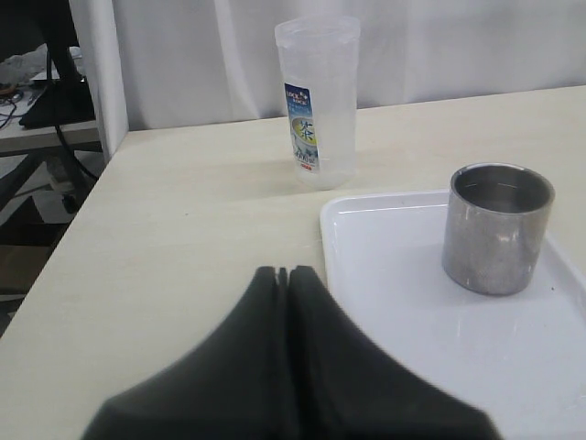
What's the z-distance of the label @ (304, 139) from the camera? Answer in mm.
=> About 473mm.
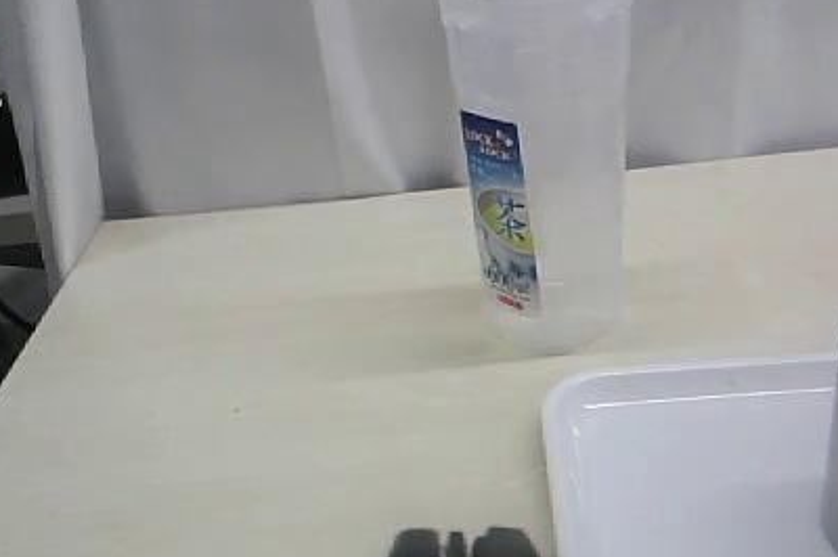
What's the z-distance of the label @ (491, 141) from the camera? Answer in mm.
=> About 448mm.
